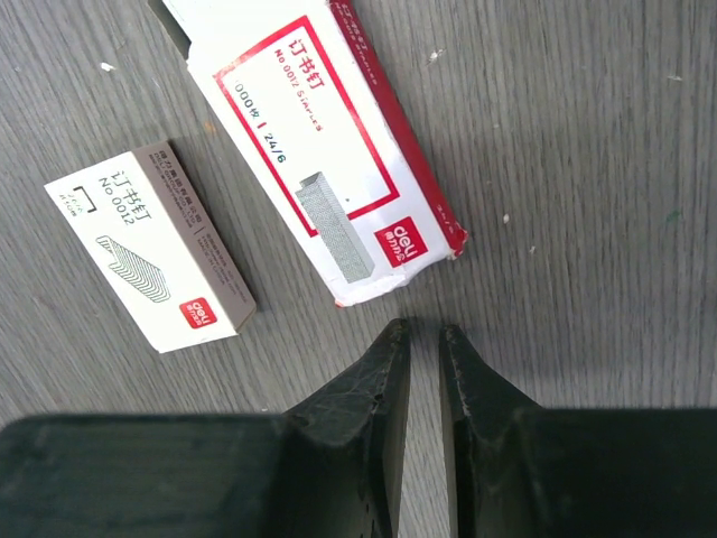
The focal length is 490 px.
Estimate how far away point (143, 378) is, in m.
0.17
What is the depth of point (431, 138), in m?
0.12
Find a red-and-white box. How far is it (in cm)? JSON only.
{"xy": [285, 67], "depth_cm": 10.4}
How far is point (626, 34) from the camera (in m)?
0.11
